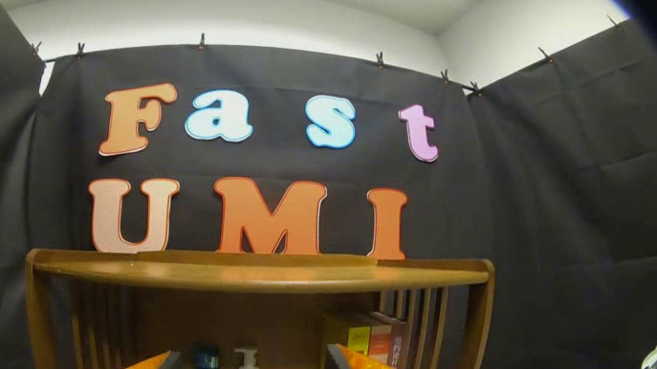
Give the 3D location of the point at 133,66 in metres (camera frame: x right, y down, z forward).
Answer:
(-0.805, -0.648, 1.106)

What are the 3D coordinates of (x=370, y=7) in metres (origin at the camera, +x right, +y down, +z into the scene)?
(0.458, -1.717, 2.226)

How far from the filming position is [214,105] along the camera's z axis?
111.1 centimetres

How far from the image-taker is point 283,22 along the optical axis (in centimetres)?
177.5

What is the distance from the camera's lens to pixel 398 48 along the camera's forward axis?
2081 millimetres

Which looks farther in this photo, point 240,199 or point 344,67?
point 344,67

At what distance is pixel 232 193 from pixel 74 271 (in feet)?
2.460

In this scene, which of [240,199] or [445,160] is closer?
[240,199]

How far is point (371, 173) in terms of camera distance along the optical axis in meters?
1.193

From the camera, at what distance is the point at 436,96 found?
1572 millimetres

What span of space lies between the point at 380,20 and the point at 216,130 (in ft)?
6.353

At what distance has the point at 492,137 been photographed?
1.538 meters

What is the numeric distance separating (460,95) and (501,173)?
1.907ft

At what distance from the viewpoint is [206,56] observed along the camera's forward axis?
4.016 feet

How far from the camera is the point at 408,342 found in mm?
487

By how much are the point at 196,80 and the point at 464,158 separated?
1268 millimetres

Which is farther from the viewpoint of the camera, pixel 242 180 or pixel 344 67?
pixel 344 67
